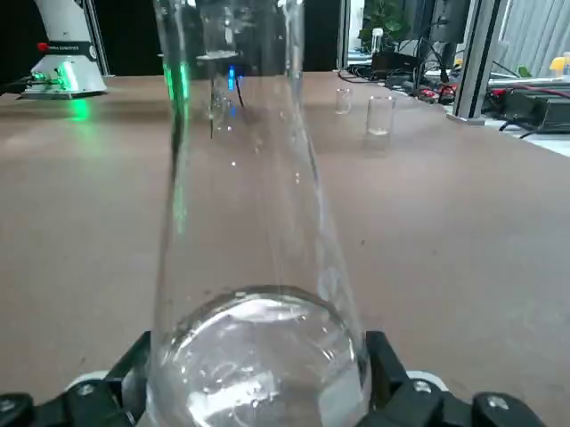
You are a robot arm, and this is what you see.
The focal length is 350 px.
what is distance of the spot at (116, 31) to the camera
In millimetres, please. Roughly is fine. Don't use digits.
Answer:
one thousand five hundred seventy-eight millimetres
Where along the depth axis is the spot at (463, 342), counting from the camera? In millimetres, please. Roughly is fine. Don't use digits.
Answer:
one hundred ninety-three millimetres
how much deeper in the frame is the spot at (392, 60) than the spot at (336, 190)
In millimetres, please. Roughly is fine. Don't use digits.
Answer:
nine hundred thirty-nine millimetres
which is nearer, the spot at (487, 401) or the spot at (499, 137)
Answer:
the spot at (487, 401)
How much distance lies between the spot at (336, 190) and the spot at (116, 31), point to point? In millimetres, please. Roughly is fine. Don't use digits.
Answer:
one thousand six hundred seventy-three millimetres
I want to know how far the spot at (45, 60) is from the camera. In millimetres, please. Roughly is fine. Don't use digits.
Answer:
nine hundred ninety-two millimetres
